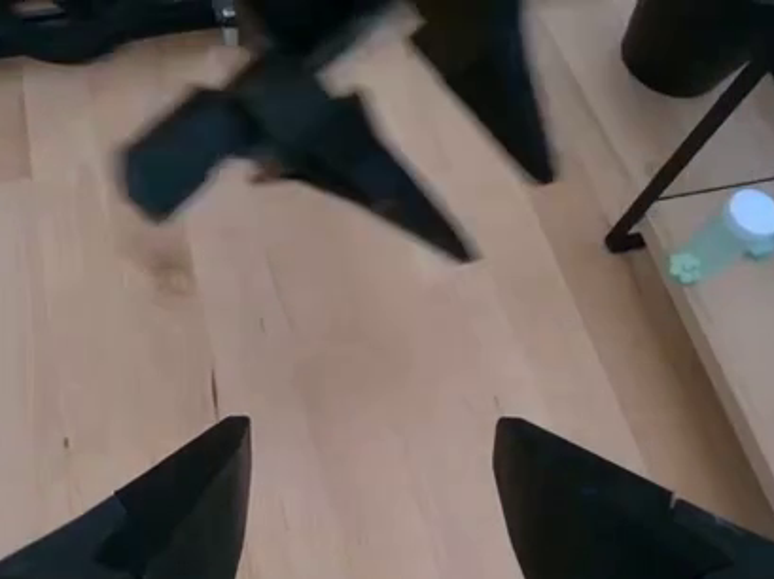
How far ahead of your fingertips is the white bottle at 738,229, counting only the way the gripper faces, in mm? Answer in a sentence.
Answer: The axial distance from the jaws to the white bottle at 738,229 is 211 millimetres.
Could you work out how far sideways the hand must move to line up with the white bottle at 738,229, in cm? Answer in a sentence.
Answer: Relative to the jaws, the side-to-side position of the white bottle at 738,229 is 19.7 centimetres to the right.
